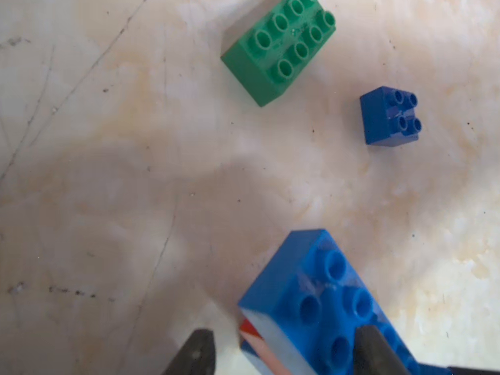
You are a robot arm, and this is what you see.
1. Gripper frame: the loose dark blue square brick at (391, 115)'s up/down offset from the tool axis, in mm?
Up 13mm
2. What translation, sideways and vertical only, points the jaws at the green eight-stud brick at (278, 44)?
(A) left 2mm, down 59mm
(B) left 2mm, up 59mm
B
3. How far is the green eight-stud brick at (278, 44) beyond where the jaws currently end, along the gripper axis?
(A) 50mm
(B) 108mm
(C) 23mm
B
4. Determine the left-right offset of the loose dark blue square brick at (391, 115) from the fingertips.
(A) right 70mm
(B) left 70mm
A
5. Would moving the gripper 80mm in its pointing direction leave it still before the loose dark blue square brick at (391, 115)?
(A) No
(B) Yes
B
